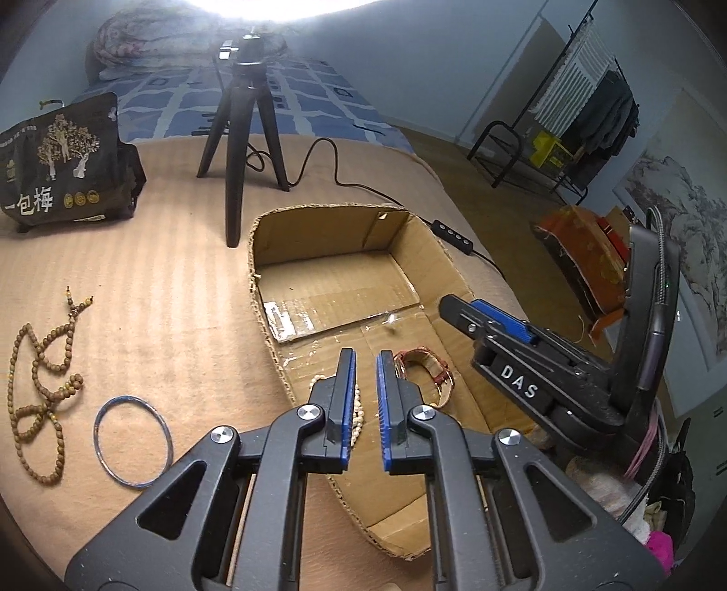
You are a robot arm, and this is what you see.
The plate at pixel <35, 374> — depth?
Not found
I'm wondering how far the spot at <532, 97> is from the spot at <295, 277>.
181.0 centimeters
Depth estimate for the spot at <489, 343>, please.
12.0 centimeters
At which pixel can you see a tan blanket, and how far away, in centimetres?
<150, 296>, 19.1 centimeters
